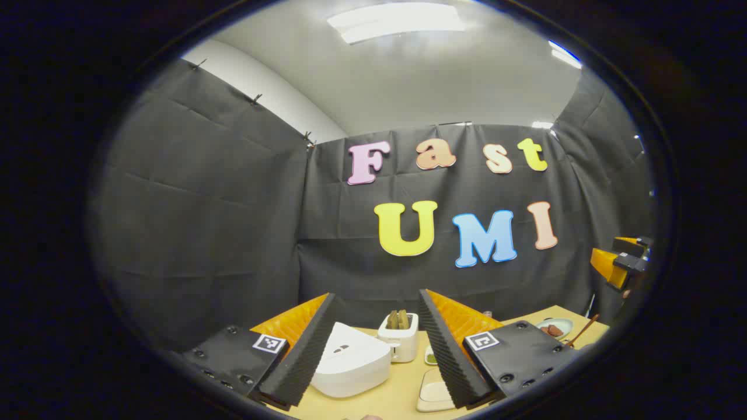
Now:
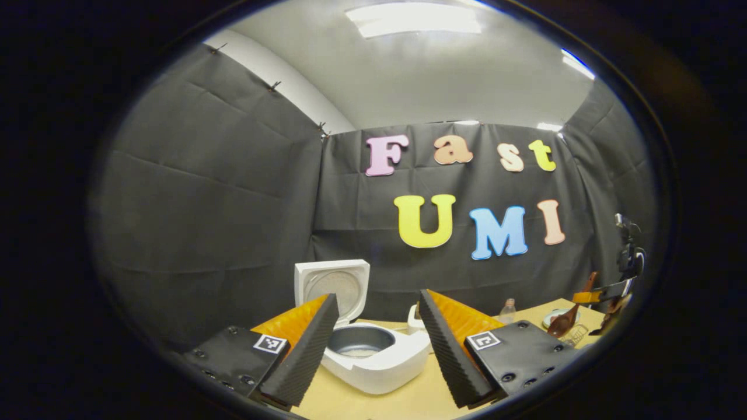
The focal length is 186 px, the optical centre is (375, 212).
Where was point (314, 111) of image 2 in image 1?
[301, 121]
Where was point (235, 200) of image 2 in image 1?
[220, 212]
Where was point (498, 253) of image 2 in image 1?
[484, 260]
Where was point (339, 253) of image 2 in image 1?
[322, 262]
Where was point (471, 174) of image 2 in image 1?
[455, 178]
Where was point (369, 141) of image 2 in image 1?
[351, 149]
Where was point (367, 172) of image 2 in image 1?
[349, 181]
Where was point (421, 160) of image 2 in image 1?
[403, 166]
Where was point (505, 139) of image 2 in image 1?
[491, 139]
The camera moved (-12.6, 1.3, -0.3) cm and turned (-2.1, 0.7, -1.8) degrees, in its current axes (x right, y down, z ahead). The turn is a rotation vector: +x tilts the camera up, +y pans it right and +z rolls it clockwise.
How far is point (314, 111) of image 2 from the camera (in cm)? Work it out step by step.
In image 1: (301, 121)
Lens distortion: too large to triangulate
Estimated depth ≈ 259.1 cm
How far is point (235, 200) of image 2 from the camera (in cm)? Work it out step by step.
In image 1: (220, 212)
Lens distortion: too large to triangulate
Estimated depth ≈ 65.9 cm
